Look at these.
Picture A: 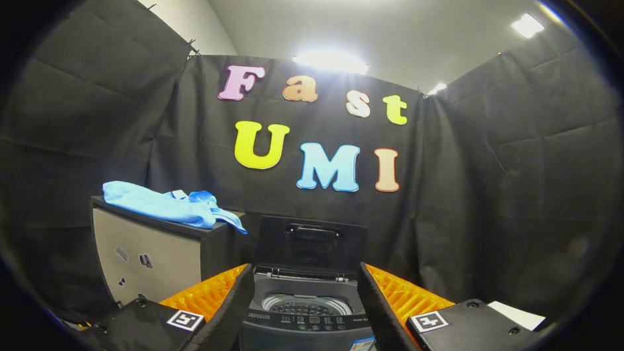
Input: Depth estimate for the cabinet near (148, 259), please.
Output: 34.4 centimetres.
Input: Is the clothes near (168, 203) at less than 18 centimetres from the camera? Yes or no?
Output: No.
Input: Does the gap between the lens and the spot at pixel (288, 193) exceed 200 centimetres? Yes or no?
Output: No.
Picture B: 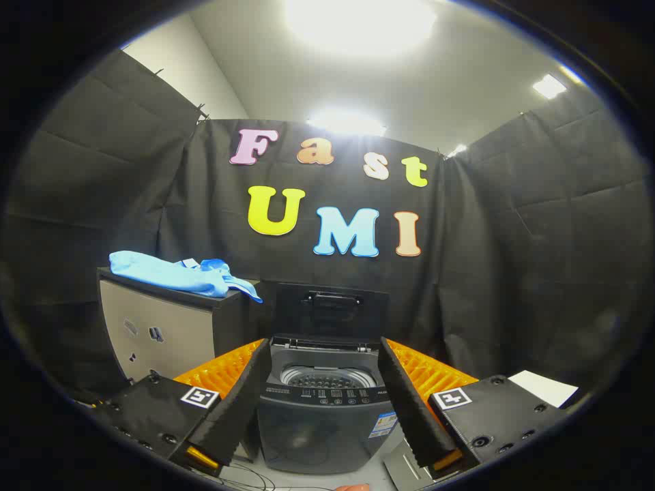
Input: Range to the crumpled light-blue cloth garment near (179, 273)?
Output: 40.3 centimetres.
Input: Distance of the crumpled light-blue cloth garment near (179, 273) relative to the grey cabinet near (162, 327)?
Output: 14.9 centimetres.
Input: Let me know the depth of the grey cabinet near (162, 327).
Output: 33.6 centimetres.
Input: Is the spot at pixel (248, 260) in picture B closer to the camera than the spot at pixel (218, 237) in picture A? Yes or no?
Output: No.
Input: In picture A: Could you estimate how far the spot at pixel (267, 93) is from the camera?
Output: 125.7 centimetres.
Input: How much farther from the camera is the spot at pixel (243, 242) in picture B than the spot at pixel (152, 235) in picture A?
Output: 79.4 centimetres.
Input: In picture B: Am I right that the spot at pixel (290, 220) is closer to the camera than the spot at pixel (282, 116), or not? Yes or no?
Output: Yes.
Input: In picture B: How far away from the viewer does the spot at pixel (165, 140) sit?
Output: 83.2 centimetres.
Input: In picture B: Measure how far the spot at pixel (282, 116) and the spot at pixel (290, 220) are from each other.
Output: 220.0 centimetres.
